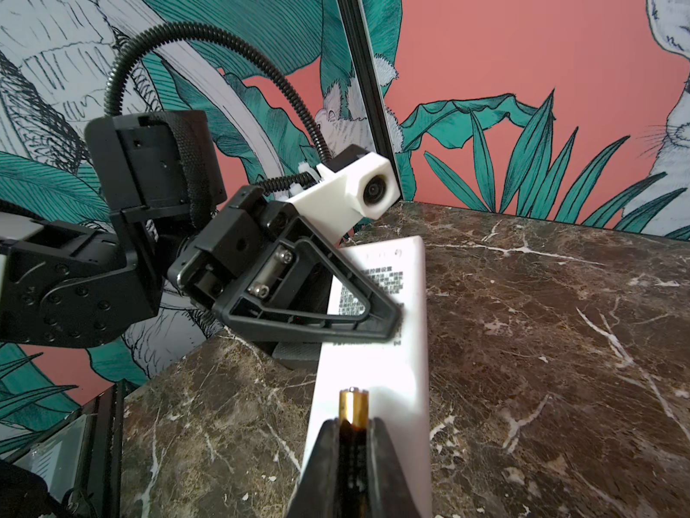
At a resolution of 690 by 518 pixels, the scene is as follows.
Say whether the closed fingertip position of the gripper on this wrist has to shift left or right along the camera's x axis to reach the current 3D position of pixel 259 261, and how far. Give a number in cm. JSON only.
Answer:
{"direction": "left", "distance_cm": 4.5}

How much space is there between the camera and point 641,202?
415mm

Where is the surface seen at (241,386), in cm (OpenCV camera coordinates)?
(-15.3, 17.8, 42.9)

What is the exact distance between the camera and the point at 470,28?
1.598 feet

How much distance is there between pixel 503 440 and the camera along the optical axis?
26.2 centimetres

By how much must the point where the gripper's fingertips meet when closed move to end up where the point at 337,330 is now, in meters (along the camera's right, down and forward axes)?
(-0.004, -0.024, 0.035)

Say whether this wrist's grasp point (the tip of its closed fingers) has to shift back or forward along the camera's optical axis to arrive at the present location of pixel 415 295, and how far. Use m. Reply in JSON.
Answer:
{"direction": "forward", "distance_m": 0.039}

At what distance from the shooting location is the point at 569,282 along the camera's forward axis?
0.376m

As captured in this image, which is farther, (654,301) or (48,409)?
(48,409)

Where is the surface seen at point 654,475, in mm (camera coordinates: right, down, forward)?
(235, 153, 209)

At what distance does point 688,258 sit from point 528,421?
0.966 feet

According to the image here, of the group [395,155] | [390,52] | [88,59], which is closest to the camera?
[88,59]

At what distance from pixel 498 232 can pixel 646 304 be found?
22.4 cm

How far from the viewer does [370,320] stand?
12.7cm

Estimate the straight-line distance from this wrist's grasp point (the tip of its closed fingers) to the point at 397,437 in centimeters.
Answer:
2.1

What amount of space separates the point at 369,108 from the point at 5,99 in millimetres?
613

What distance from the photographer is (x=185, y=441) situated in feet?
1.259

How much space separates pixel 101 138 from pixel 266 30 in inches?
19.81

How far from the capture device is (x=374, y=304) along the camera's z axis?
0.426 ft

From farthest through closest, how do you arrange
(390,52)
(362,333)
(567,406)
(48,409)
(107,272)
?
1. (390,52)
2. (48,409)
3. (567,406)
4. (107,272)
5. (362,333)

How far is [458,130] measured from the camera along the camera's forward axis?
58.8cm

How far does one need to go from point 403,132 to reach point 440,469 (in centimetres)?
63.9

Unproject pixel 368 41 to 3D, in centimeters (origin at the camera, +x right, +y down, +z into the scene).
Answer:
(5.2, -44.9, 65.7)

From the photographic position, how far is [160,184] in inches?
7.39

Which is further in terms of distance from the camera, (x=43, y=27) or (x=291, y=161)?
(x=291, y=161)

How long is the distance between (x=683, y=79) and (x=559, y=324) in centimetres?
30.2

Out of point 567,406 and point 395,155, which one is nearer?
point 567,406
